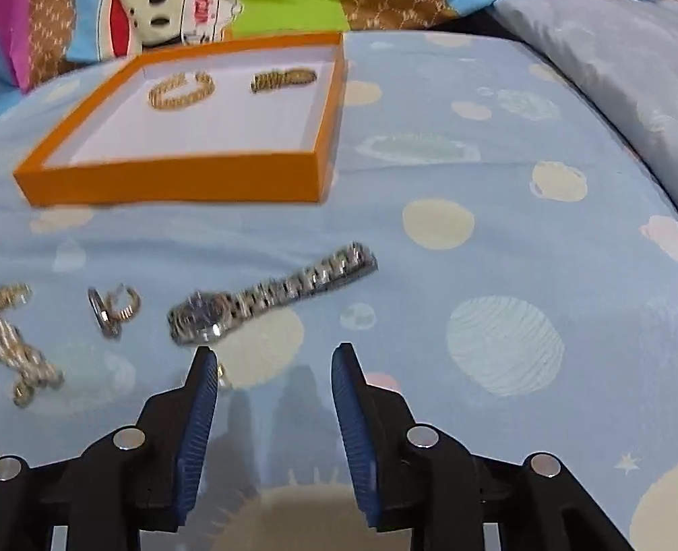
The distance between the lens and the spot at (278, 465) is 0.13 m.
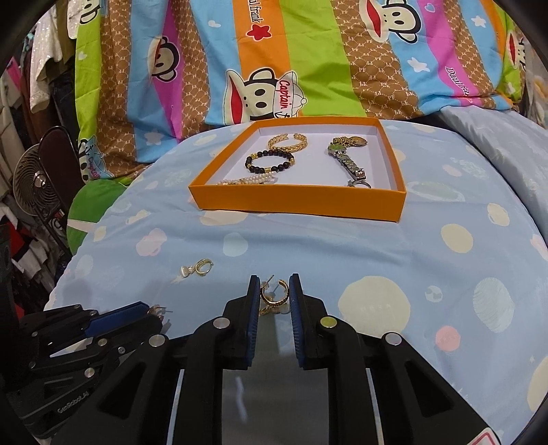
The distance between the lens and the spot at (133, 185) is 0.34 m.
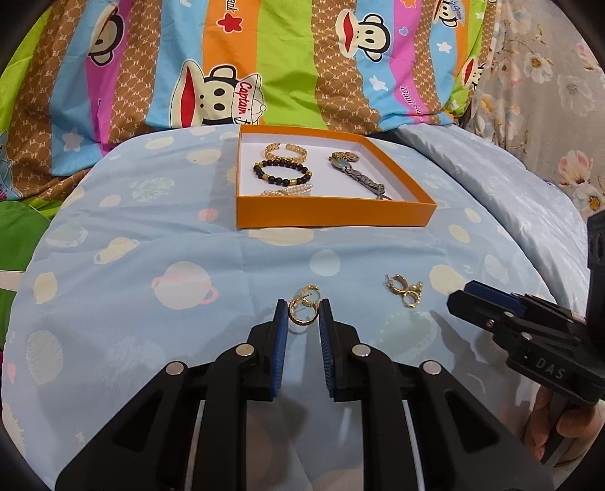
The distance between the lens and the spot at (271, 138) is 0.33 m.
